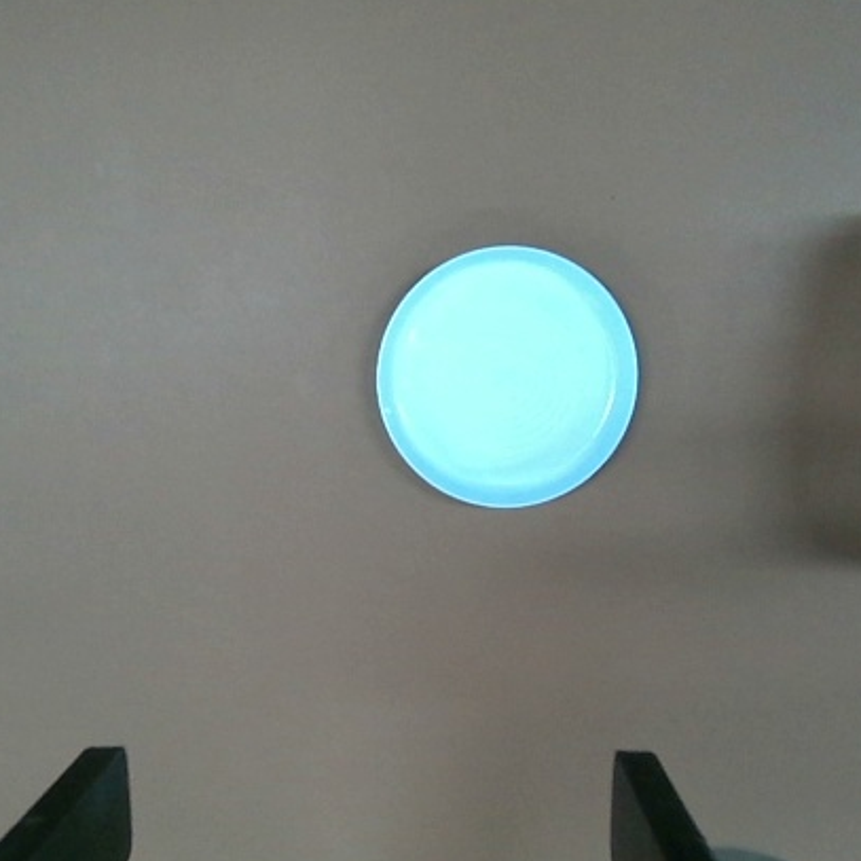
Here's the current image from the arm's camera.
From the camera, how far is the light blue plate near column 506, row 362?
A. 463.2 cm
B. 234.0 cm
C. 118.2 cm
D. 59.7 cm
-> D. 59.7 cm
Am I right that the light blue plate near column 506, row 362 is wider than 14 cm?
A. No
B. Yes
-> B. Yes
